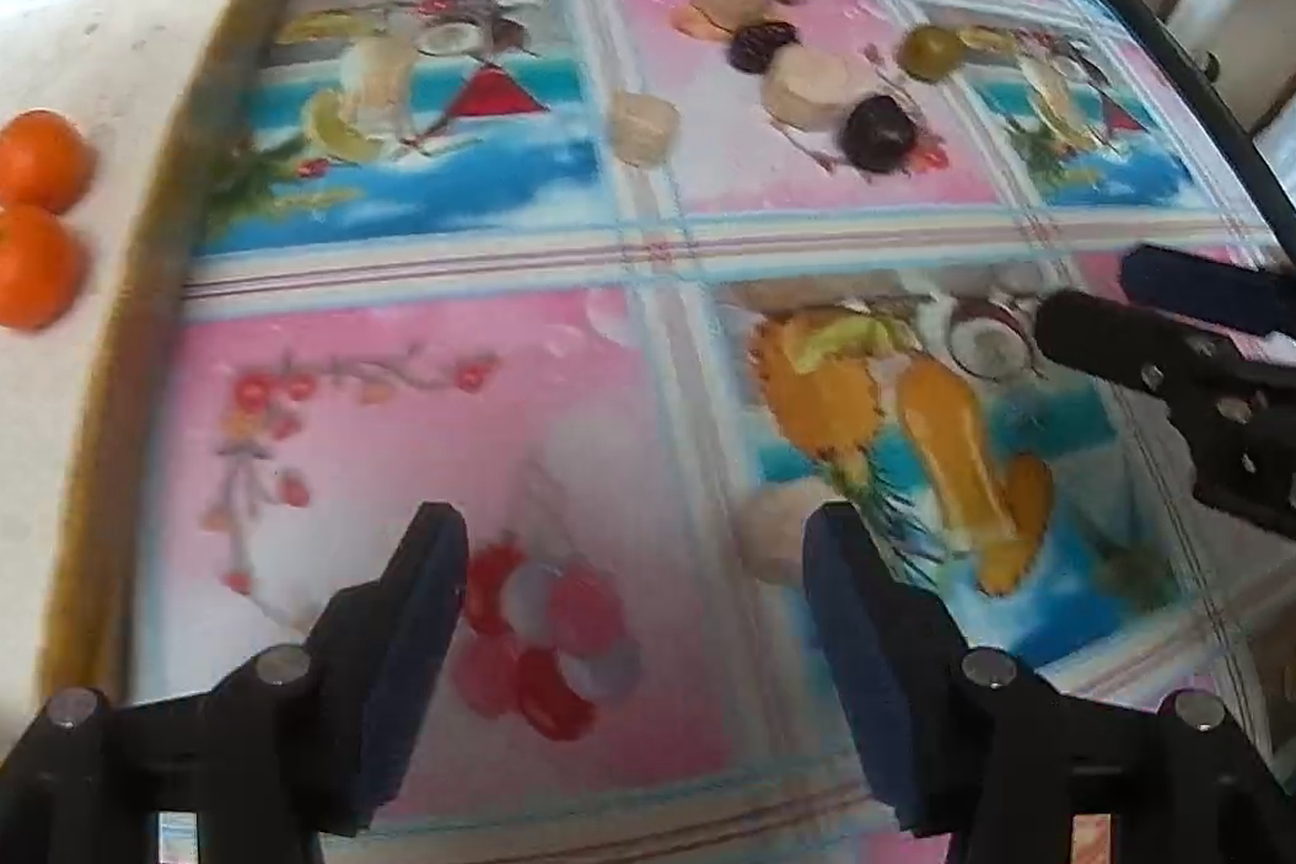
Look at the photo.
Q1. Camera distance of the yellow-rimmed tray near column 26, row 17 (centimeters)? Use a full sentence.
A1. The yellow-rimmed tray near column 26, row 17 sits 22.8 centimeters from the camera.

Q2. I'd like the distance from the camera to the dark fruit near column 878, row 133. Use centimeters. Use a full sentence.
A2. From where the picture was taken, the dark fruit near column 878, row 133 is about 23.2 centimeters away.

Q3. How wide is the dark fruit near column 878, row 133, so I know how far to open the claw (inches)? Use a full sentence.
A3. The true width of the dark fruit near column 878, row 133 is 1.0 inches.

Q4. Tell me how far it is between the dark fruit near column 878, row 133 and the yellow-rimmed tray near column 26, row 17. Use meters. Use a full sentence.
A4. The segment joining the dark fruit near column 878, row 133 and the yellow-rimmed tray near column 26, row 17 has a length of 0.350 meters.

